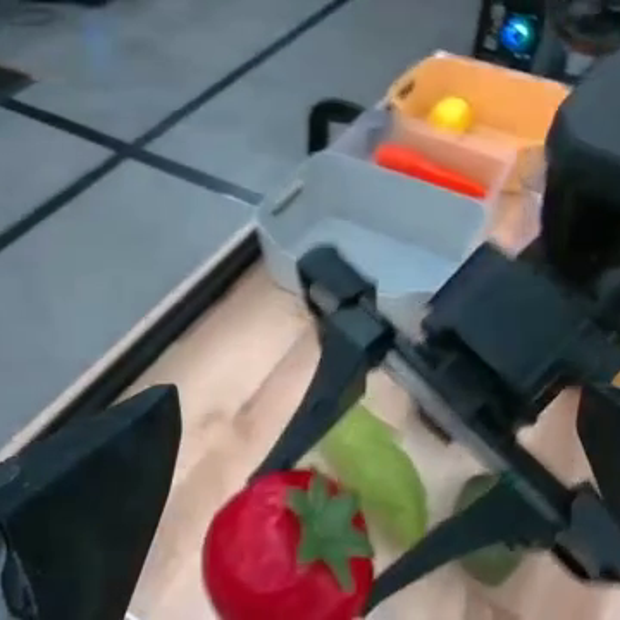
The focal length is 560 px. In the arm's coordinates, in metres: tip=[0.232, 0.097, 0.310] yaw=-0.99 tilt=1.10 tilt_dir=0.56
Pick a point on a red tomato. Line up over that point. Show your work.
Red tomato: pixel (264, 586)
Going straight down, the gripper lands at: (349, 595)
Error right in the image ≈ -0.029 m
Error up in the image ≈ 0.003 m
Image right, in the arm's axes = (cos(yaw), sin(yaw)) = (cos(-0.99), sin(-0.99)) = (0.549, -0.836)
Image up, in the arm's axes = (-sin(yaw), cos(yaw)) = (0.836, 0.549)
Move = error right · image right + error up · image up = -0.029 · (0.549, -0.836) + 0.003 · (0.836, 0.549) = (-0.013, 0.026) m
Target = tip + move = (0.232, 0.097) + (-0.013, 0.026) = (0.219, 0.123) m
Distance to move = √((-0.013)² + 0.026²) = 0.029 m
Lined up to begin with (within 0.02 m)? 0.029 ≥ 0.02, so no
